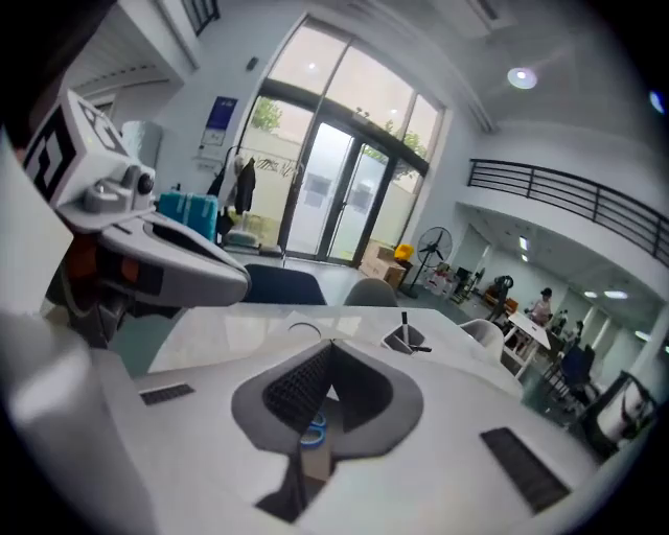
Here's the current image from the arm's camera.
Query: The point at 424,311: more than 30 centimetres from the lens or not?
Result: Yes.
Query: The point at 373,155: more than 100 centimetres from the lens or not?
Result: Yes.
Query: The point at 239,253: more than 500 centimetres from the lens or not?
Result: No.
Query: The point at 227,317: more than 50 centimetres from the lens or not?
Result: No.
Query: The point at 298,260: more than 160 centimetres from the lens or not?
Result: Yes.
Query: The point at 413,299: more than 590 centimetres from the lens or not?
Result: No.
